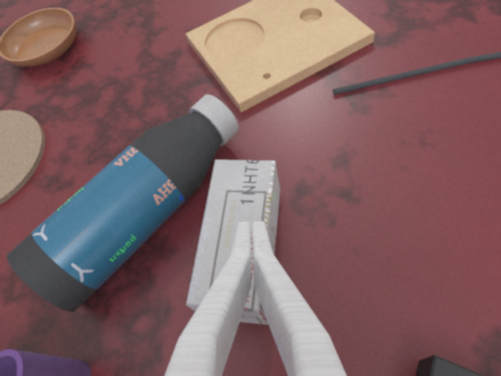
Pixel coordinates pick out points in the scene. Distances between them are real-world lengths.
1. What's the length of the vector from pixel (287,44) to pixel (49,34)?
22.7 centimeters.
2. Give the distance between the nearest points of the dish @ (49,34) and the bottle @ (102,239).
15.6 centimeters.
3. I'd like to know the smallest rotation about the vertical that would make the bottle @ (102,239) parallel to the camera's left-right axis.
48 deg.
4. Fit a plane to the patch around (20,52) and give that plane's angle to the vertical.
88 deg.
